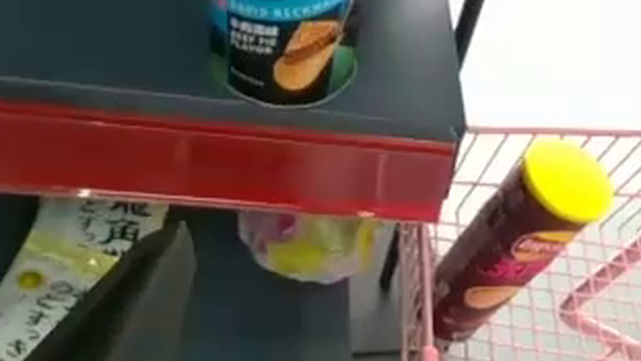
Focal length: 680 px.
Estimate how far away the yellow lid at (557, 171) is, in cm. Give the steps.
Actual size ≈ 6.5 cm
Opposite edges: (532, 146), (602, 216)
Size in the image = sqrt((602 - 532)^2 + (216 - 146)^2) = 99 px
Distance = focal length * actual size / size in the image = 680 * 6.5 / 99 = 44.6 cm
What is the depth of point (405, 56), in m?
0.298
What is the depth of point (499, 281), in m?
0.499
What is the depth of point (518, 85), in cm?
188.2
